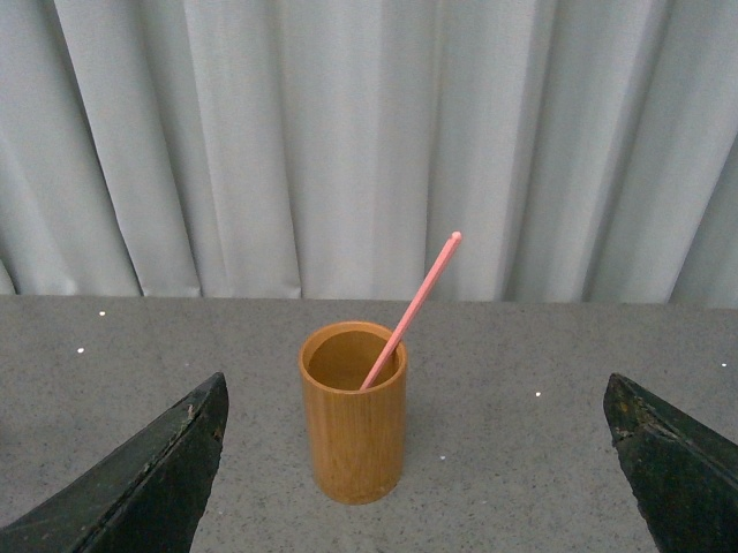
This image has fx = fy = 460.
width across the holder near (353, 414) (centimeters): 7.6
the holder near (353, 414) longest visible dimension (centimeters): 15.0
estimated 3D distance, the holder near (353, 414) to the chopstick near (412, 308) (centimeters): 8.8
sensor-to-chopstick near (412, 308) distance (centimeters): 34.2
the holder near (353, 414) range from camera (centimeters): 32.5
